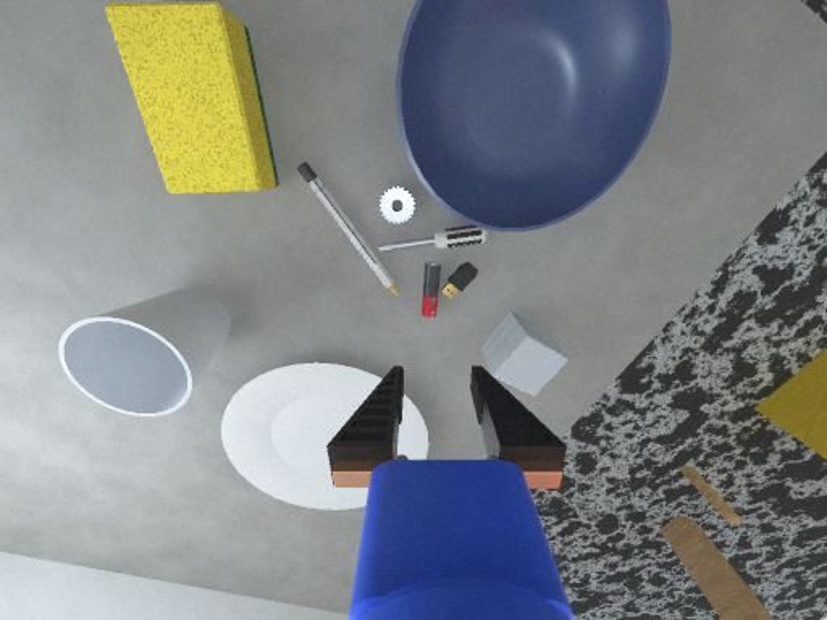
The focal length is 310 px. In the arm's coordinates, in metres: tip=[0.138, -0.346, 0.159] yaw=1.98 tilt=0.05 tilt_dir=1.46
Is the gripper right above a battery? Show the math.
Battery: at (430, 289)
Spot straight below the gripper: (424, 298)
Gap right in the picture ~ 0.005 m
Gap up in the picture ~ 0.010 m
Picture right, in the arm's axes = (cos(yaw), sin(yaw)) = (cos(1.98), sin(1.98)) = (-0.398, 0.917)
Picture up, in the arm's axes = (-sin(yaw), cos(yaw)) = (-0.917, -0.398)
Move = gap right * picture right + gap up * picture up = 0.005 * (-0.398, 0.917) + 0.010 * (-0.917, -0.398) = (-0.011, 0.001) m
New position = tip + move = (0.138, -0.346) + (-0.011, 0.001) = (0.127, -0.345) m
Length of the move = sqrt((-0.011)**2 + 0.001**2) = 0.011 m
Lined up (within 0.02 m)? 0.011 < 0.02, so yes
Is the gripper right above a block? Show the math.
Block: at (522, 354)
Spot straight below the gripper: (424, 298)
Gap right in the picture ~ 0.082 m
Gap up in the picture ~ -0.039 m
Picture right, in the arm's axes = (cos(yaw), sin(yaw)) = (cos(1.98), sin(1.98)) = (-0.398, 0.917)
Picture up, in the arm's axes = (-sin(yaw), cos(yaw)) = (-0.917, -0.398)
Move = gap right * picture right + gap up * picture up = 0.082 * (-0.398, 0.917) + (-0.039) * (-0.917, -0.398) = (0.003, 0.091) m
New position = tip + move = (0.138, -0.346) + (0.003, 0.091) = (0.141, -0.255) m
Length of the move = sqrt(0.003**2 + 0.091**2) = 0.091 m
Lined up (within 0.02 m)? 0.091 >= 0.02, so no
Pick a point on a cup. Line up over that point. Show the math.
Cup: at (142, 360)
Spot straight below the gripper: (424, 298)
Gap right in the picture ~ -0.243 m
Gap up in the picture ~ -0.037 m
Picture right, in the arm's axes = (cos(yaw), sin(yaw)) = (cos(1.98), sin(1.98)) = (-0.398, 0.917)
Picture up, in the arm's axes = (-sin(yaw), cos(yaw)) = (-0.917, -0.398)
Move = gap right * picture right + gap up * picture up = -0.243 * (-0.398, 0.917) + (-0.037) * (-0.917, -0.398) = (0.131, -0.208) m
New position = tip + move = (0.138, -0.346) + (0.131, -0.208) = (0.269, -0.554) m
Length of the move = sqrt(0.131**2 + (-0.208)**2) = 0.246 m
Lined up before moving (within 0.02 m)? 0.246 >= 0.02, so no
